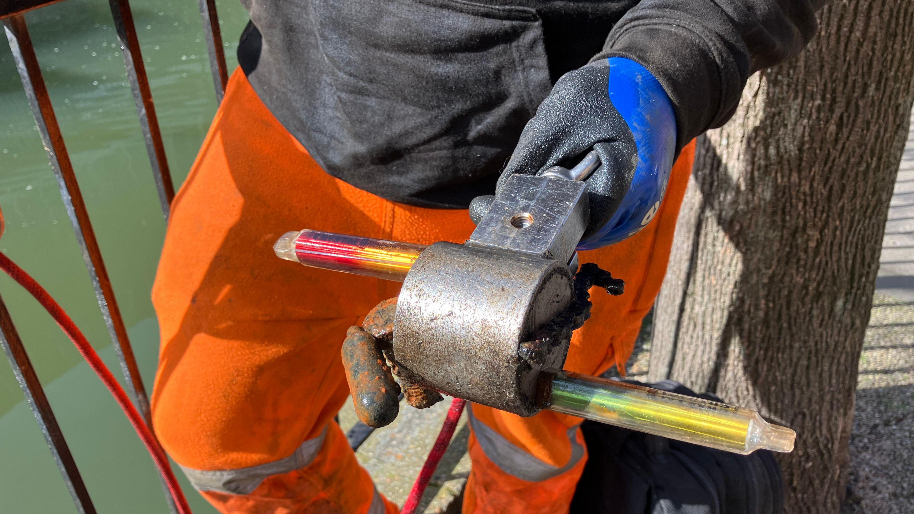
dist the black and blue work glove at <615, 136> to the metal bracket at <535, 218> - 105mm
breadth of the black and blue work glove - 113mm
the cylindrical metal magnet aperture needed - 94mm
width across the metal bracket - 47mm
